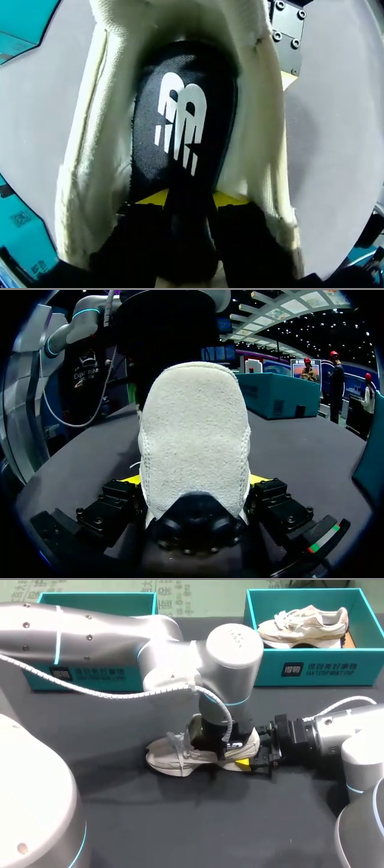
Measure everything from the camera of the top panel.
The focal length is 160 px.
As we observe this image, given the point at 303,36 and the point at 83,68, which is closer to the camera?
the point at 303,36

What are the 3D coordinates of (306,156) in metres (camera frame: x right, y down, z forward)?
(0.110, 0.014, 0.127)

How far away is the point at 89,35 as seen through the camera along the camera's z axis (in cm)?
12.2

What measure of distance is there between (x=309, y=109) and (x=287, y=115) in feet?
0.091

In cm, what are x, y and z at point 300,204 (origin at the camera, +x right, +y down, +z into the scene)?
(11.4, 6.7, 13.5)

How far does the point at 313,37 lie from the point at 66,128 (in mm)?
293

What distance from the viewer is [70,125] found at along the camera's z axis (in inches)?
5.49

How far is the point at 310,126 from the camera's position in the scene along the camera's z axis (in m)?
0.123

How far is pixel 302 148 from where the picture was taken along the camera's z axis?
0.415 feet

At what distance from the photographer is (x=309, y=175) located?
130 mm

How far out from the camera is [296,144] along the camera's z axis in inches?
4.98

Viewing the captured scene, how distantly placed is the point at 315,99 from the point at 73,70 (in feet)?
0.843

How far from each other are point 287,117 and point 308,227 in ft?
0.464

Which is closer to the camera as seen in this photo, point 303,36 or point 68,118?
point 303,36

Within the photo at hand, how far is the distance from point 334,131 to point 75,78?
0.945ft

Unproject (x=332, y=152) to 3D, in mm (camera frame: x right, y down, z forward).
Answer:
(152, 14, 124)

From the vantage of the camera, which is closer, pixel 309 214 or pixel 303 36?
pixel 303 36

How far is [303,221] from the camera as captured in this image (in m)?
0.139

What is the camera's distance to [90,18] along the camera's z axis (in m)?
0.119

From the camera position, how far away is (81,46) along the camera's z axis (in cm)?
12.5

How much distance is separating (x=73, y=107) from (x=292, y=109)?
0.219 meters
